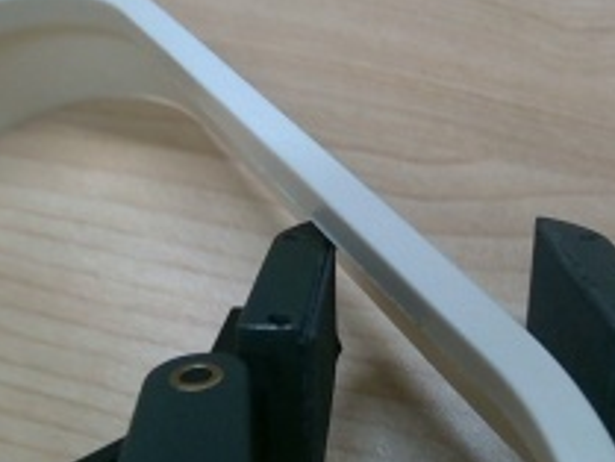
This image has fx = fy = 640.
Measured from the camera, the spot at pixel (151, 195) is 150 mm away.
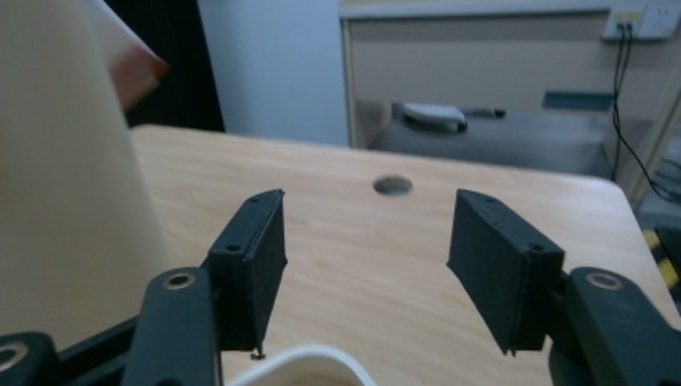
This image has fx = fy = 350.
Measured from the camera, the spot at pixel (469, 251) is 90 mm away.
